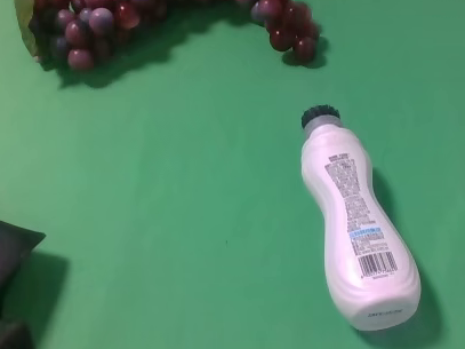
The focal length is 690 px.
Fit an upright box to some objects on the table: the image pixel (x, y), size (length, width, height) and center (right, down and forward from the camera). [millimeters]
- white plastic bottle: [374, 280], [146, 45, 37], [68, 22, 409] mm

